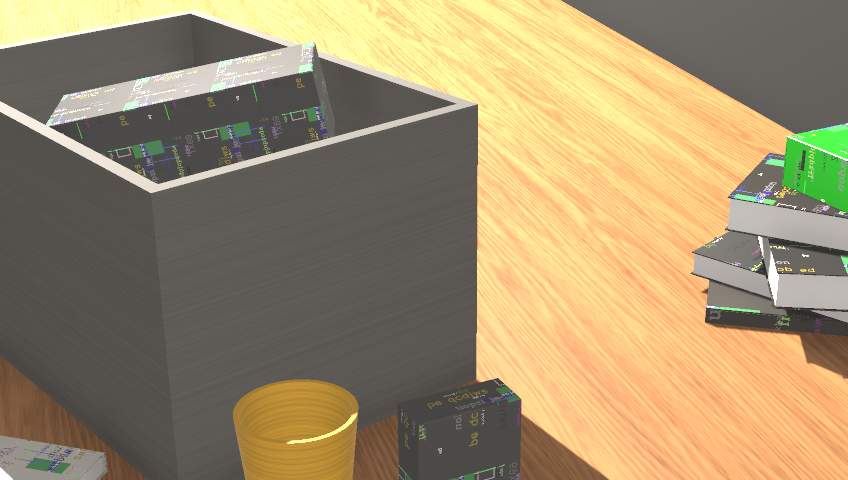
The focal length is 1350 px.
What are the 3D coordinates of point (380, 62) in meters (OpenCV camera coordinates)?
(-0.060, -0.244, 1.855)

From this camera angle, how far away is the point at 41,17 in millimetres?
2112

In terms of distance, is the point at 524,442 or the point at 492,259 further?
the point at 492,259

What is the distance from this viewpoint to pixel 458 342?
3.306ft

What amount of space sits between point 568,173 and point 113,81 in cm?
51.0

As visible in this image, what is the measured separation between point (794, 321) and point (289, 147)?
17.32 inches

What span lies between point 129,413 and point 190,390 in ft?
0.239

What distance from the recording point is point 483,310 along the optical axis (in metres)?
1.143

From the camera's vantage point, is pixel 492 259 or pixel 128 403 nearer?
pixel 128 403

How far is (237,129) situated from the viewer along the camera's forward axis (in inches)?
37.80

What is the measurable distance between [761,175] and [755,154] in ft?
1.126

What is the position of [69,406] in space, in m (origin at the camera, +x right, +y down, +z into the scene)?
(-0.260, 0.122, 0.989)

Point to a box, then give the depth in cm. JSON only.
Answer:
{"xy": [203, 114], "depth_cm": 95.4}

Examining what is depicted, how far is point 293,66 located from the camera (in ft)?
3.160

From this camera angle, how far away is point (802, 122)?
1.541m

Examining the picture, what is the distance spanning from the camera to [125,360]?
887mm

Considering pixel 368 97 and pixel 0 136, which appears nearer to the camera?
pixel 0 136

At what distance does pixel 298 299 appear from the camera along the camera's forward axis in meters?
0.892
